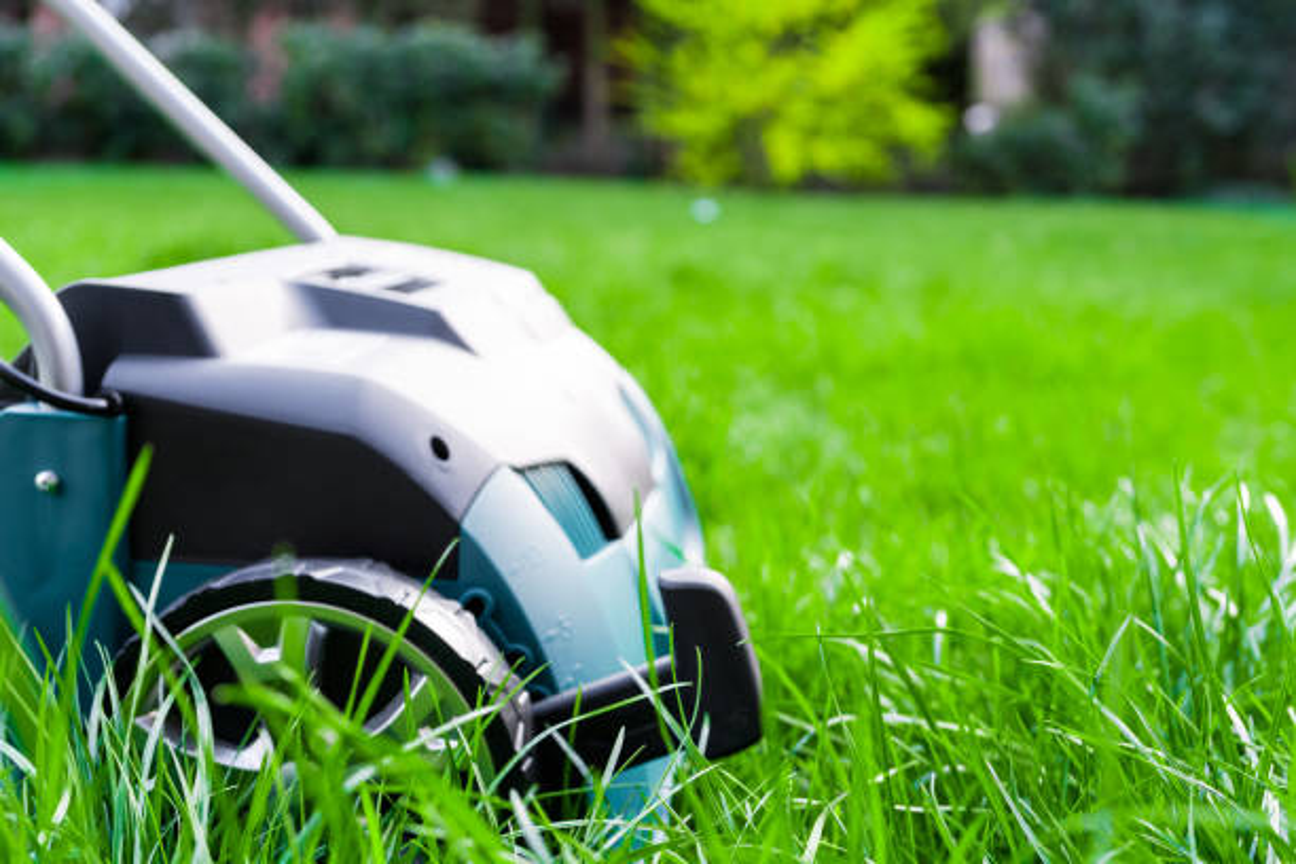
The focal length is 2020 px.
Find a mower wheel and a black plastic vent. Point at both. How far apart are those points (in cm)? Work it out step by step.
Mower wheel: at (335, 666), depth ≈ 100.1 cm
Black plastic vent: at (572, 505), depth ≈ 109.5 cm
Gap across the image ≈ 13.7 cm
Depth gap = 109.5 − 100.1 = 9.4 cm
Total distance = √(gap across the image² + depth gap²) = √(13.7² + 9.4²) = 16.6 cm
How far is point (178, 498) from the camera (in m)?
1.048
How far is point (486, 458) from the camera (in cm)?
104.0
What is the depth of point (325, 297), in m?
1.117
